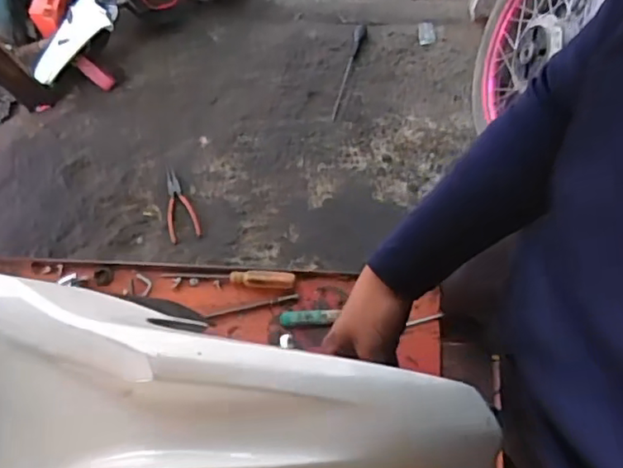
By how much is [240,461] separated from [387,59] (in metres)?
1.463

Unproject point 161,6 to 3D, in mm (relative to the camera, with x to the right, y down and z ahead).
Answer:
(-431, -654, 1709)

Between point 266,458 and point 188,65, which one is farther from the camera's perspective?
point 188,65

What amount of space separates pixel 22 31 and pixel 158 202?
1.997 feet

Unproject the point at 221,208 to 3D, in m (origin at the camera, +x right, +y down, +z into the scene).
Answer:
(-0.237, -0.066, 1.569)

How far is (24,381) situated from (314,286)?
70.0cm

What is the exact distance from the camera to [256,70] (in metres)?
1.662

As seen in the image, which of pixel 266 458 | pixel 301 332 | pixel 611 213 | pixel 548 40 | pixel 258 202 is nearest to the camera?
pixel 611 213

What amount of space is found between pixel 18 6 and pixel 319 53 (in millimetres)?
819

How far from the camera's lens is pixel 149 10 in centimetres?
169.8

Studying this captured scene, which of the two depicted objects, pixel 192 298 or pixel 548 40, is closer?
pixel 192 298

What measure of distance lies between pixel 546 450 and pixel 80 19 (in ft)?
5.116

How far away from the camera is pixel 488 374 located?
1014 mm

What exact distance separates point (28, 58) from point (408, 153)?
3.510 feet

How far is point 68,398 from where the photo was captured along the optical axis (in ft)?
1.282

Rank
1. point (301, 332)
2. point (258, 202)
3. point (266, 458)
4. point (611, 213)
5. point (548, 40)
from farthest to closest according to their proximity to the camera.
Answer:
point (258, 202), point (548, 40), point (301, 332), point (266, 458), point (611, 213)

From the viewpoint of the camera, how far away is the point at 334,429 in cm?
39.4

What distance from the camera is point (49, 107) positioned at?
65.16 inches

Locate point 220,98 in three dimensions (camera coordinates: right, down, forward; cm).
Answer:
(-25.2, -37.3, 164.1)

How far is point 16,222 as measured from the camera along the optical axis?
1.550 meters

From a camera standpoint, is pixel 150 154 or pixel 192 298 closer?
pixel 192 298

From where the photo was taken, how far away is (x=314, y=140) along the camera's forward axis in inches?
63.46

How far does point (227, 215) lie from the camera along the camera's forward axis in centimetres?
156.6
